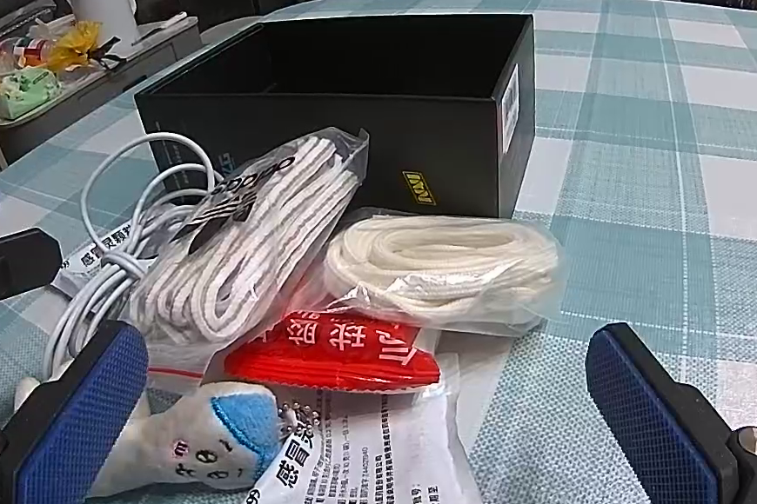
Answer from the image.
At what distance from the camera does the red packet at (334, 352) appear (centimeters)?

About 15.3 centimeters

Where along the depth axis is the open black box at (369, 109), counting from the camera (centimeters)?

About 21.2 centimeters

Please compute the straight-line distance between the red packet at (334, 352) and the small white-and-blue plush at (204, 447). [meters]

About 0.049 meters

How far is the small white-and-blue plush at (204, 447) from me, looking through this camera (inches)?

About 5.4 inches

